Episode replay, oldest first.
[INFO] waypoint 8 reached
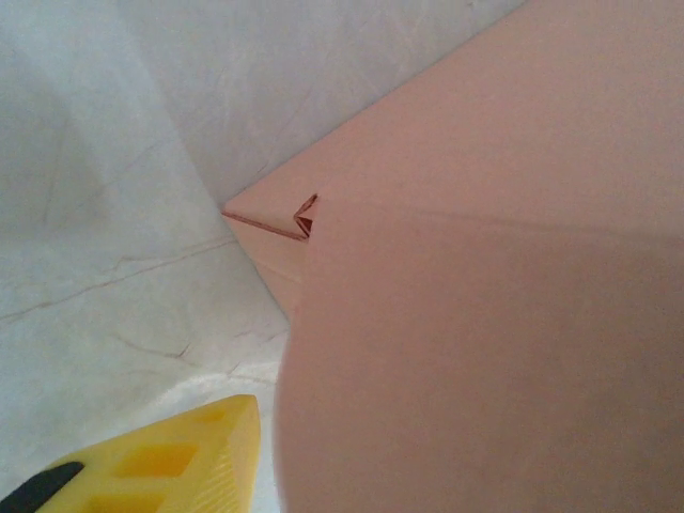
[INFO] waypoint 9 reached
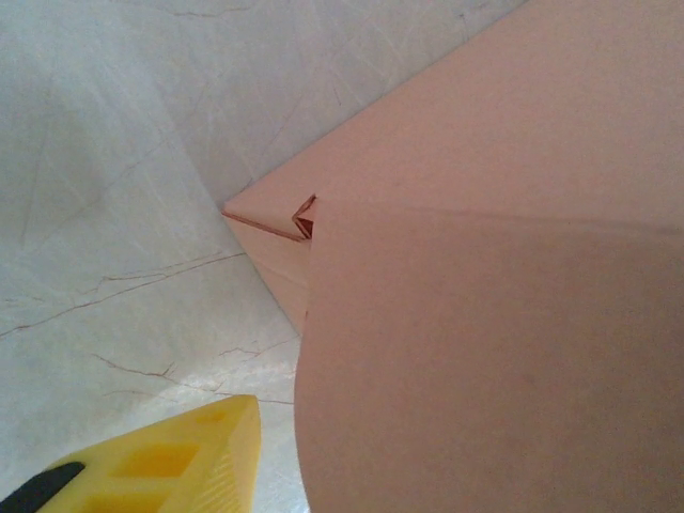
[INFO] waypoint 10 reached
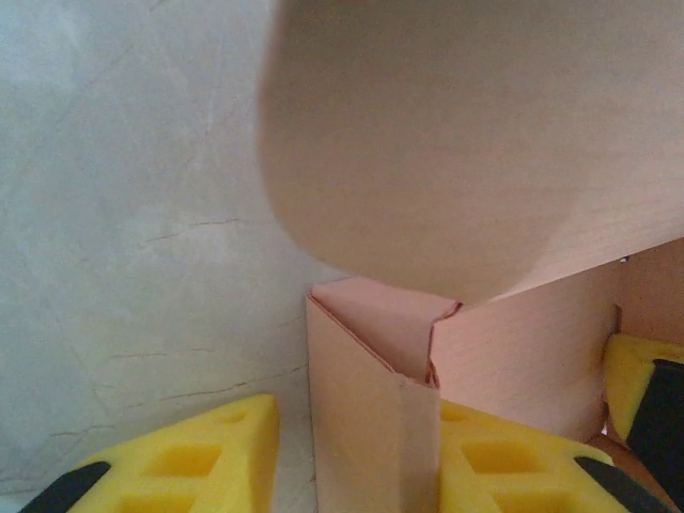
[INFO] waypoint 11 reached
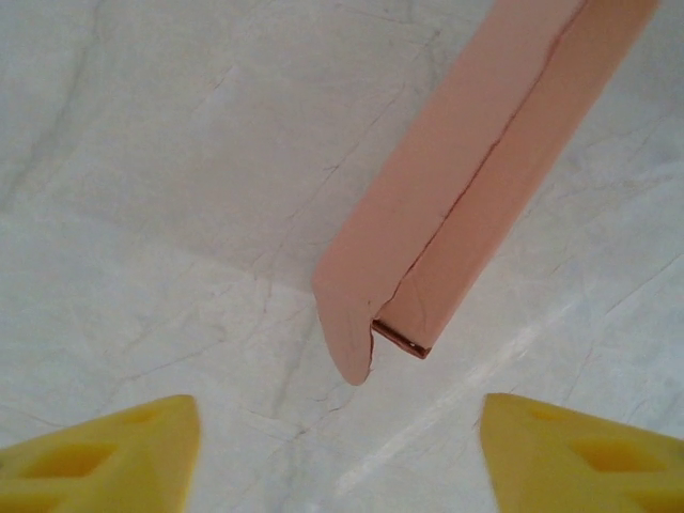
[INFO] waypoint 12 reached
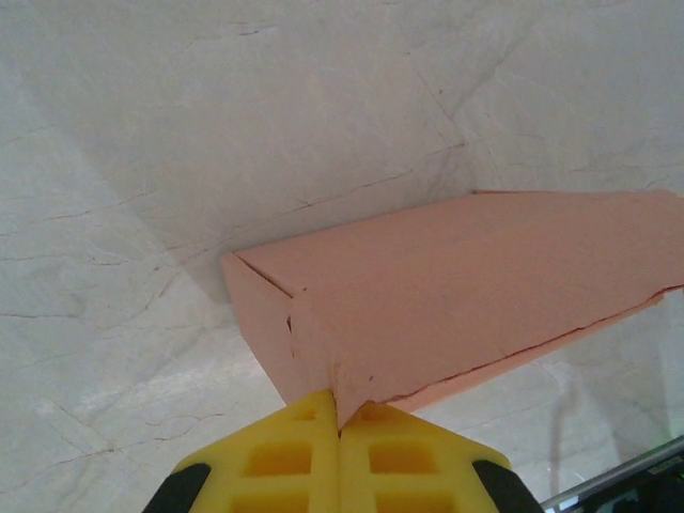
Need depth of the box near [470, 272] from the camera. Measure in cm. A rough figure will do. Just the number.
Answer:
10
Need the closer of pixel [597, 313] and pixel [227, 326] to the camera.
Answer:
pixel [597, 313]
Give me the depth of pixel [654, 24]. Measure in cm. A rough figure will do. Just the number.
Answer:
27
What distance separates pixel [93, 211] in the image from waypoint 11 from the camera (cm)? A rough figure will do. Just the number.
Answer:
23
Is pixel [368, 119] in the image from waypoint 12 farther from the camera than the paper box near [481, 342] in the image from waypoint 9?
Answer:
Yes
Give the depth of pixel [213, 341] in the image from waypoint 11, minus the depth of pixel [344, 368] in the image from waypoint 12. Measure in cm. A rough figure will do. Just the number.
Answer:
15
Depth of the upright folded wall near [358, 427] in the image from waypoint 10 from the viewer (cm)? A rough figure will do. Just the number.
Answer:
8
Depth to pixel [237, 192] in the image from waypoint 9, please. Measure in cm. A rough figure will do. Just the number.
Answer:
10
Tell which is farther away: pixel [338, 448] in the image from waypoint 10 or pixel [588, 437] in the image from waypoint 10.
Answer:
pixel [588, 437] in the image from waypoint 10
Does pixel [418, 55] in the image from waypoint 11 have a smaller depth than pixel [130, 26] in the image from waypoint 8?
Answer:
No
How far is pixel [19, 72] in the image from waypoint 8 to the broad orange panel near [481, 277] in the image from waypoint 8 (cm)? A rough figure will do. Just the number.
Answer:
8
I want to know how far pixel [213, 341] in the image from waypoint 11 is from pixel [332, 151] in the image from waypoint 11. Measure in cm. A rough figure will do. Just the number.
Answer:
12
